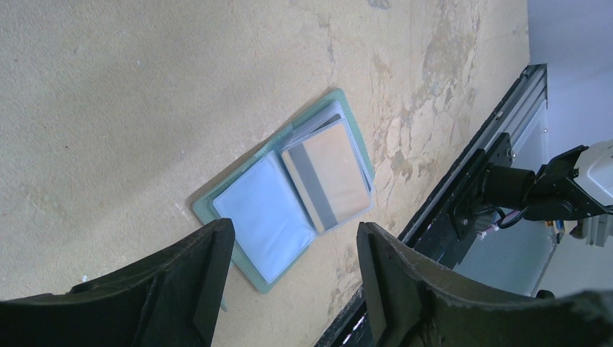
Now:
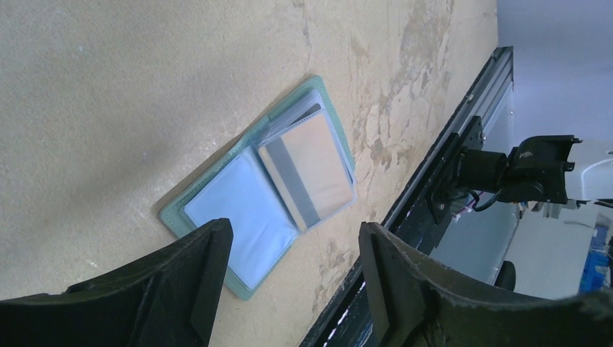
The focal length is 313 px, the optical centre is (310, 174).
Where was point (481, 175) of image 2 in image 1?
[508, 192]
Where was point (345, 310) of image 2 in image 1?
[361, 317]
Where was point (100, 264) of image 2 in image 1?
[140, 246]
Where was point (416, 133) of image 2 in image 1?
[439, 147]
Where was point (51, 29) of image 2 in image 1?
[118, 47]
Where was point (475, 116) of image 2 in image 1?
[503, 132]
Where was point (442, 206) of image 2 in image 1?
[465, 221]
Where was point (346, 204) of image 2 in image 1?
[363, 210]
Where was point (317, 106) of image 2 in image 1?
[338, 116]
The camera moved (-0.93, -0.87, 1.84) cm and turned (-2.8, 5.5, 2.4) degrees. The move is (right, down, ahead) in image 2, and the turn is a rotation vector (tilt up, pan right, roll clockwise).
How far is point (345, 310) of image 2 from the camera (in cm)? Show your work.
Same point in image 1: (361, 317)
Lens distortion: small
Without the rotation = (361, 317) rotated by (2.8, -5.5, -2.4) degrees = (335, 296)
Shift in y = 296 - 310 = -14 px
Pixels from centre = 296 - 174 = 122 px
Depth = (focal length · move down - pixels from centre · move ahead) / shift = (313 · (-0.87) - 122 · 1.84) / (-14) = (-272.31 - 224.48) / (-14) = -496.79 / (-14) = 35.5 cm
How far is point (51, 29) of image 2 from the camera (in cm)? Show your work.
Same point in image 1: (118, 47)
Lens distortion: small
Without the rotation = (118, 47) rotated by (2.8, -5.5, -2.4) degrees = (63, 29)
Shift in x = 63 - 51 = 12 px
Pixels from centre = 63 - 310 = -247 px
Depth = (focal length · move right - pixels from centre · move ahead) / shift = (313 · (-0.93) - (-247) · 1.84) / 12 = (-291.09 - (-454.48)) / 12 = 163.39 / 12 = 13.6 cm
